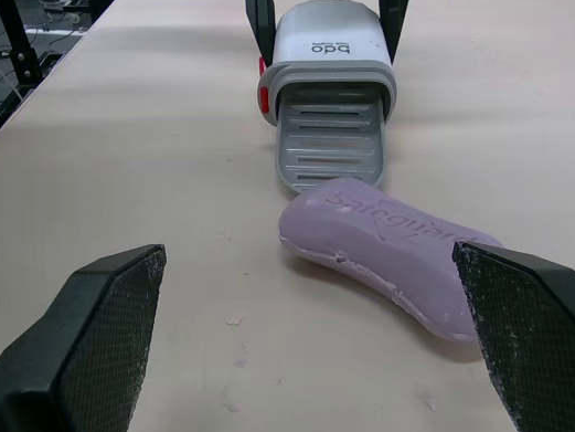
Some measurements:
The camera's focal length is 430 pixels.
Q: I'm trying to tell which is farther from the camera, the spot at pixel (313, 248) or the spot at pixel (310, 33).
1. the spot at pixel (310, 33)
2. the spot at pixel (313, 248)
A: 1. the spot at pixel (310, 33)
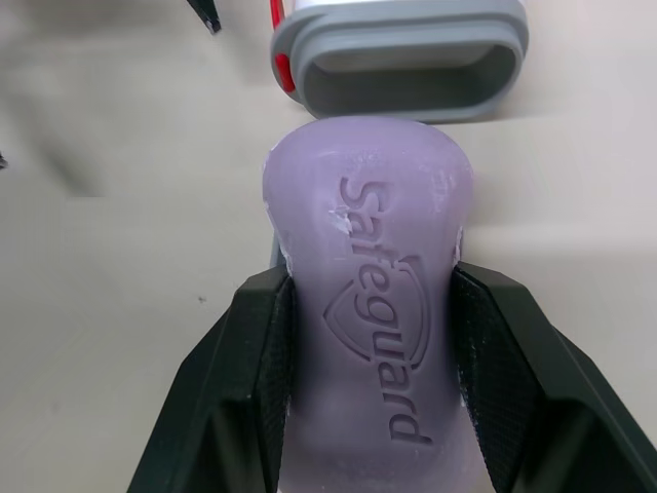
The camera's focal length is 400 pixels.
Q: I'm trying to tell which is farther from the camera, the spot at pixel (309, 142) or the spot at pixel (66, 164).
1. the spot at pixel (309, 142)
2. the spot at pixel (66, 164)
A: 2. the spot at pixel (66, 164)
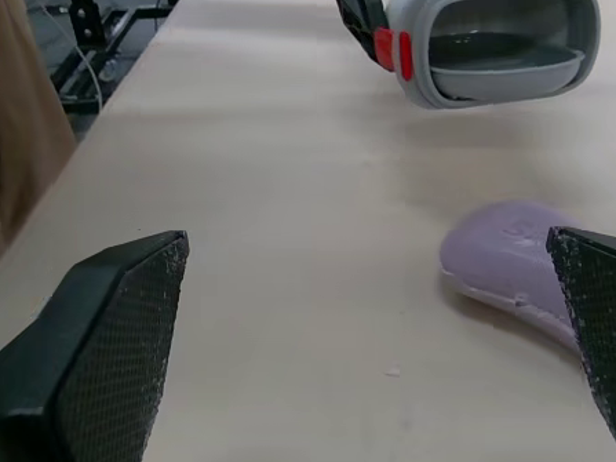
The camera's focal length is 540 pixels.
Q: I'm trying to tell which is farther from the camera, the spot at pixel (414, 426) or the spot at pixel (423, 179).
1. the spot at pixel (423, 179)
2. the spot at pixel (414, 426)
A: 1. the spot at pixel (423, 179)
